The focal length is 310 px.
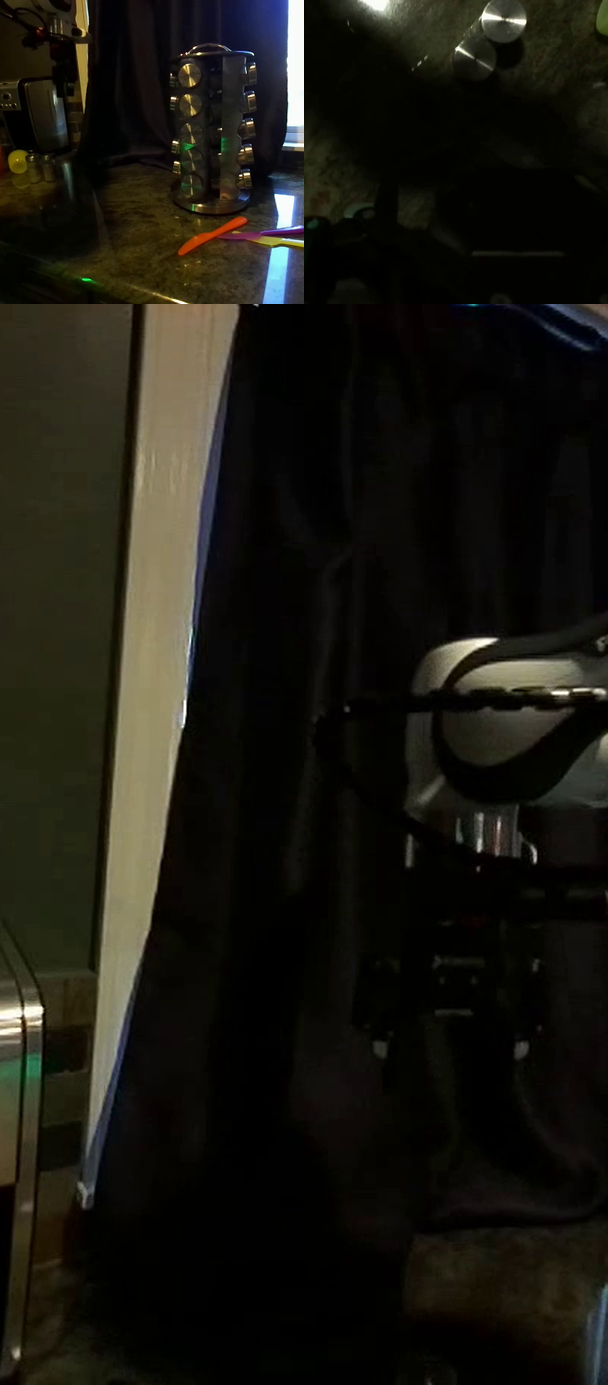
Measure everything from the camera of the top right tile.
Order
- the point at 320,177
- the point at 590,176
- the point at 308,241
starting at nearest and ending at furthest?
the point at 308,241, the point at 320,177, the point at 590,176

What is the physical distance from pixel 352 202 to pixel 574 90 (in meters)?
0.339

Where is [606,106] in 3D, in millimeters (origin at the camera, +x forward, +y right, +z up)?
(431, 195, 59)

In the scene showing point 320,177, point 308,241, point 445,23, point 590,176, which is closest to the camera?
point 308,241

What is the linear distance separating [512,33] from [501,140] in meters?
0.158

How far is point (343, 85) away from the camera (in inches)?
15.54

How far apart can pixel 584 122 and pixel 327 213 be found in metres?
0.380

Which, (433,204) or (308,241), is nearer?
(308,241)

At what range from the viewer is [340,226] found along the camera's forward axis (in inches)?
4.44

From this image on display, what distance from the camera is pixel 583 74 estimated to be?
1.369 feet

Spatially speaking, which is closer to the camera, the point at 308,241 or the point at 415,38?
the point at 308,241

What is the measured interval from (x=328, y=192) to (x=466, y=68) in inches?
10.16

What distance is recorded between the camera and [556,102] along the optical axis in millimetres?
424

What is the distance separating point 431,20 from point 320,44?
14.3cm

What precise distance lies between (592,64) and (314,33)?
35.5 centimetres

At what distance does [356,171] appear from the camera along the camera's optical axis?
1.395 ft

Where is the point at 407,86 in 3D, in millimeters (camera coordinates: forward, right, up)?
(402, -65, 86)

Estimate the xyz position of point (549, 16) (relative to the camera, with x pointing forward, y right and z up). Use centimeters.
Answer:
(39.6, 11.2, 16.7)

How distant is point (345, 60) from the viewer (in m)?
0.387

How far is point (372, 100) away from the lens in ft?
1.322

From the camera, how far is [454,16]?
386mm

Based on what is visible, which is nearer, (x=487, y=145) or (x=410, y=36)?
(x=410, y=36)

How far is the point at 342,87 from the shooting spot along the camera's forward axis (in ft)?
1.297
